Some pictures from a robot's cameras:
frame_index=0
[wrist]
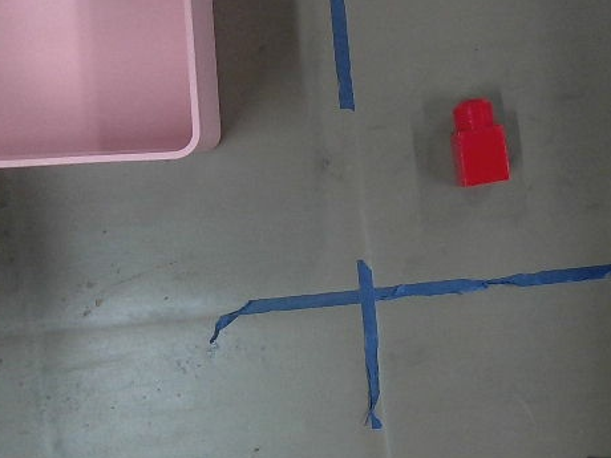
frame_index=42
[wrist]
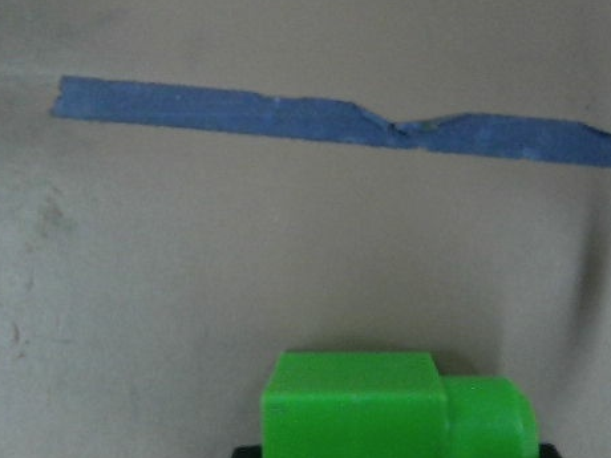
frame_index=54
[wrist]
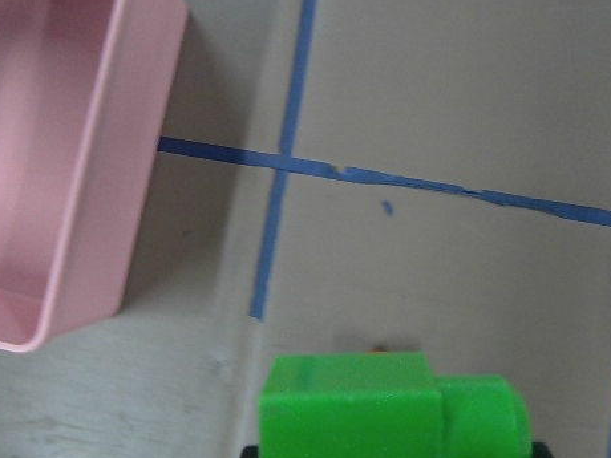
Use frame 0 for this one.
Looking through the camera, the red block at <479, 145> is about 40.3 cm away.
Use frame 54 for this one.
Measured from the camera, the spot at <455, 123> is 39.6 cm away.
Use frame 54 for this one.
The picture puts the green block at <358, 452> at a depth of 12.6 cm.
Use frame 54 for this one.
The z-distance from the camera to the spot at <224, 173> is 41.5 cm.
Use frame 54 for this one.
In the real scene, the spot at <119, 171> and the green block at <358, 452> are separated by 27.6 cm, point to point.
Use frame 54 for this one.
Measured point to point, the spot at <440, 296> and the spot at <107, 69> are 23.3 cm apart.
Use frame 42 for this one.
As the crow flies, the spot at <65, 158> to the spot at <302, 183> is 5.9 cm.
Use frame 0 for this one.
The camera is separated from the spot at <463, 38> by 42.8 cm.
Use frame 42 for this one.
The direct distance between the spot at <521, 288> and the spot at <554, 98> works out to 4.6 cm.
